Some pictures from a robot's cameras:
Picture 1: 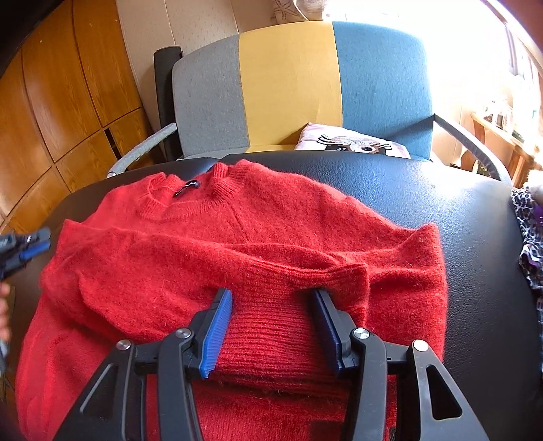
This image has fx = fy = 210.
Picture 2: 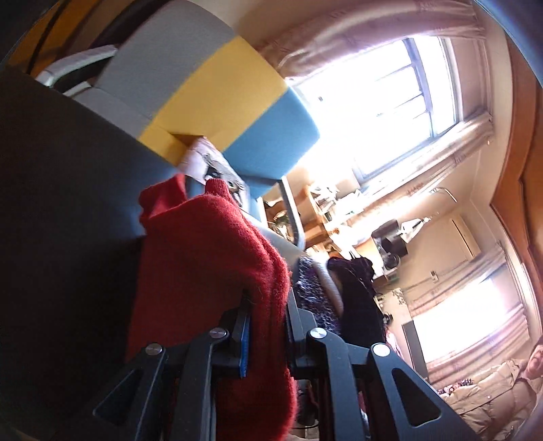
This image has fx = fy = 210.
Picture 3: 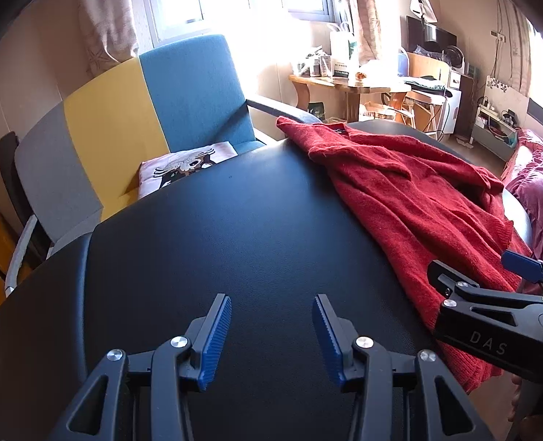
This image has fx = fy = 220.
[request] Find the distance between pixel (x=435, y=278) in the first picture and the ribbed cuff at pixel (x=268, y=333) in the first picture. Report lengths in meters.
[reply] Approx. 0.104 m.
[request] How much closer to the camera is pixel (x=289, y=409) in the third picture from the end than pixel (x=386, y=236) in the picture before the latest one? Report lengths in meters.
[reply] 2.278 m.
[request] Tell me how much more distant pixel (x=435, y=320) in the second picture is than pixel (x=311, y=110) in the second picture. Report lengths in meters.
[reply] Approx. 0.863 m.
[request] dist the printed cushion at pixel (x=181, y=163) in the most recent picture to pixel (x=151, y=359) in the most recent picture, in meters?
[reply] Approx. 0.760 m.
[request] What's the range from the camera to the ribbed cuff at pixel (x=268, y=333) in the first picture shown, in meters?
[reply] Approx. 0.105 m.
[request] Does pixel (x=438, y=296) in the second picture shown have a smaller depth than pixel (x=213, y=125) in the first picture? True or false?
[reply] False.
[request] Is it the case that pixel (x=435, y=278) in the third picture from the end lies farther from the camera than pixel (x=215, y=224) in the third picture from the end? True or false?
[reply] False.
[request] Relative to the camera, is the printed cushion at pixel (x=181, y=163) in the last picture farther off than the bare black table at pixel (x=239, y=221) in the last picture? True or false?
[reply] True.
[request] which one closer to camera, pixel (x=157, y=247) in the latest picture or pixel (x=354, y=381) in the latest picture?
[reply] Pixel (x=354, y=381) in the latest picture.
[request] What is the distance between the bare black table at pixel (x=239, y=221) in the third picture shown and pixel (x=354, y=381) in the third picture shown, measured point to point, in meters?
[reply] Approx. 0.244 m.
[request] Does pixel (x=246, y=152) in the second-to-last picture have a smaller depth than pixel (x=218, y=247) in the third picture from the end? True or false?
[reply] False.
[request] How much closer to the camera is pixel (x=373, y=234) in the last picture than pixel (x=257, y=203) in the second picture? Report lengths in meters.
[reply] 0.969 m.
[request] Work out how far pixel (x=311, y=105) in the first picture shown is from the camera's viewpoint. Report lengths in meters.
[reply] Approx. 0.647 m.
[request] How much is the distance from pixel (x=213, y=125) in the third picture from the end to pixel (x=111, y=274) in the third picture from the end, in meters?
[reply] Approx. 0.827 m.
